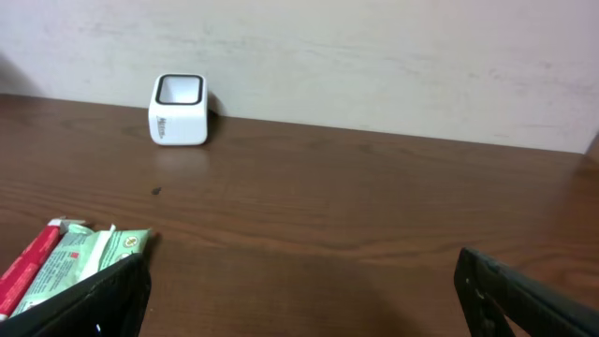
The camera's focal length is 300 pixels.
I want to know how far pixel (285, 34) is from the camera.

53.4 centimeters.

Which sits in front relative to the camera, pixel (149, 56) or pixel (79, 304)?

Pixel (79, 304).

Pixel (320, 144) — depth?

54.4 centimeters.

